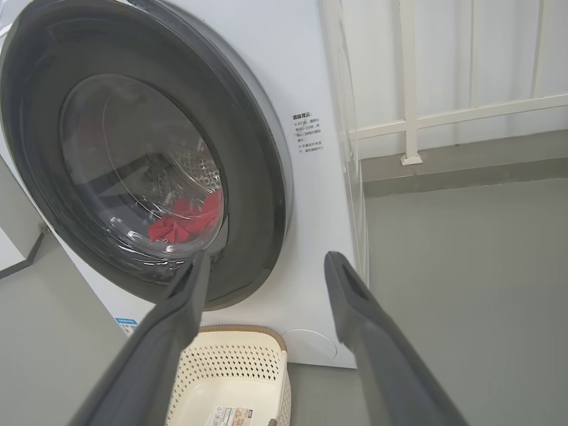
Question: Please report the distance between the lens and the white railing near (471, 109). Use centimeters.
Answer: I'd estimate 97.1 centimeters.

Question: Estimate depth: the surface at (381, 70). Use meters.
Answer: 0.993 meters or so.

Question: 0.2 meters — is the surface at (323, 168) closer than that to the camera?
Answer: no

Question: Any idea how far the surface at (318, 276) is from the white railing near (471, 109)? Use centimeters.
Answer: About 88.7 centimeters, straight-line.

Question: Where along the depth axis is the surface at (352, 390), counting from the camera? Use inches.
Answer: Depth: 20.0 inches.

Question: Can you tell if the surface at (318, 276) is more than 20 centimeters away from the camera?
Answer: yes

